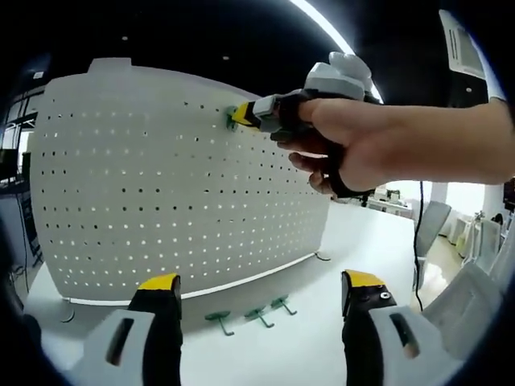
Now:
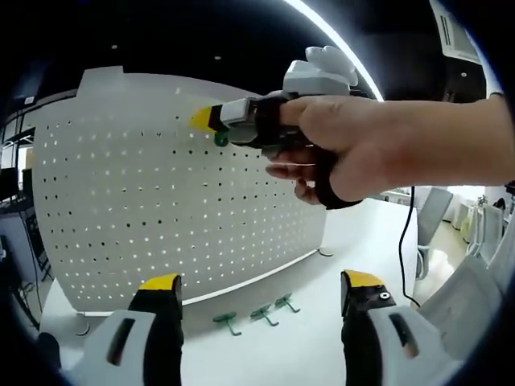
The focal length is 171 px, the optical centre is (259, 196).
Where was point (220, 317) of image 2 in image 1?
[213, 315]
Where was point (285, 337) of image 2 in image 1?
[280, 339]
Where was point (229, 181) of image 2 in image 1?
[233, 173]
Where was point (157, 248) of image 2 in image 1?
[152, 237]
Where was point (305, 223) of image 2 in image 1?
[305, 224]
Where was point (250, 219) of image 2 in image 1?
[250, 214]
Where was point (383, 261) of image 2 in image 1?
[382, 265]
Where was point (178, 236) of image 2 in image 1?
[175, 225]
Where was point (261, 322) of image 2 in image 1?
[256, 323]
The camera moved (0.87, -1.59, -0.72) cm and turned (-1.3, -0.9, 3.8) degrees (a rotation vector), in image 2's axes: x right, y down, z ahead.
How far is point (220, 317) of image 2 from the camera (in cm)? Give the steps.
Match in image 1: (213, 315)
Lens distortion: too large to triangulate
Estimated depth: about 23.8 cm
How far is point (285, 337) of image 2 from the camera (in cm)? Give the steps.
Match in image 1: (280, 339)
Lens distortion: too large to triangulate
Estimated depth: about 21.0 cm
